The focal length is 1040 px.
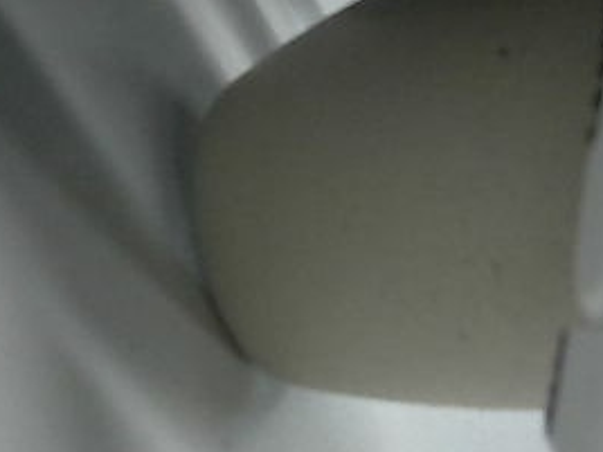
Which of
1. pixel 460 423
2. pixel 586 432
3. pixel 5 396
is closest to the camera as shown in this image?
pixel 586 432

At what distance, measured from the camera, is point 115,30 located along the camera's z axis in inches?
6.40

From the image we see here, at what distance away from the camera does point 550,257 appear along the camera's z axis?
111 millimetres

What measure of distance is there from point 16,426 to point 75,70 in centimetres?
5.5

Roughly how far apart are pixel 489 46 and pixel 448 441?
165mm

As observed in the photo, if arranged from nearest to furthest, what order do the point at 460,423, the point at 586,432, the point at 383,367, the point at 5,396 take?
the point at 586,432 < the point at 5,396 < the point at 383,367 < the point at 460,423

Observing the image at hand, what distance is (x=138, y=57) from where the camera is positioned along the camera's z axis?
0.549 feet

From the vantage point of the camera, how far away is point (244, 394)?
16.2cm

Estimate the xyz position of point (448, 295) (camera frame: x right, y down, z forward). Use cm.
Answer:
(1.7, 0.8, 12.2)

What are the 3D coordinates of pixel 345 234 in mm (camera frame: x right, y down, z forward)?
(5, 1, 130)

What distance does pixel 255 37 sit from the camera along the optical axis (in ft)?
0.748

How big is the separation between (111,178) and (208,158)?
1.6 centimetres

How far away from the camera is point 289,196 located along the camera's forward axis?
5.38 inches

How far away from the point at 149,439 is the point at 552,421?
0.059 meters

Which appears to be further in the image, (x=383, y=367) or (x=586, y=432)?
(x=383, y=367)

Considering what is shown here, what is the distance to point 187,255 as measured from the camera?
0.160 metres

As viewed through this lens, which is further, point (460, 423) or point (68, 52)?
point (460, 423)

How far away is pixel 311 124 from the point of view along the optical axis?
132 mm

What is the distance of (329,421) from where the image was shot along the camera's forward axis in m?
0.191

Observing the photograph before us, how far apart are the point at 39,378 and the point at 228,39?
0.109 m

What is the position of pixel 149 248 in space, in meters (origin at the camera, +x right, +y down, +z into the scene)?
(-0.021, 0.003, 0.149)

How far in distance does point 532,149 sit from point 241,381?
7.0cm
